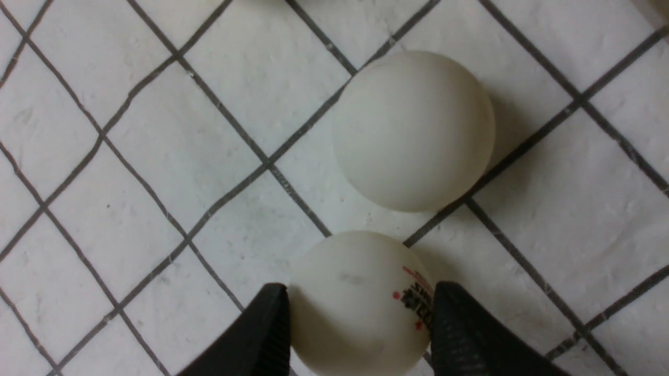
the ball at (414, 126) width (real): 3.9 centimeters
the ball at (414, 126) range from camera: 10.4 centimeters
